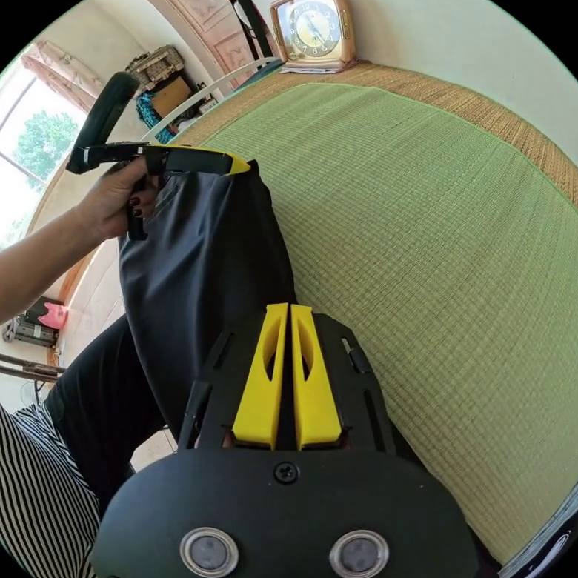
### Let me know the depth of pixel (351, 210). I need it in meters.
Pixel (351, 210) sits about 0.287 meters away.

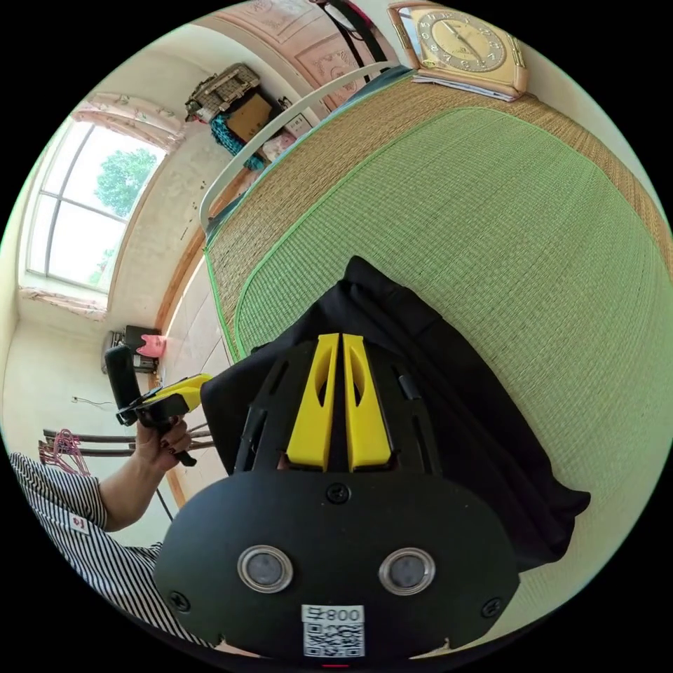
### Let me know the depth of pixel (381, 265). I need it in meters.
Pixel (381, 265) sits about 0.234 meters away.

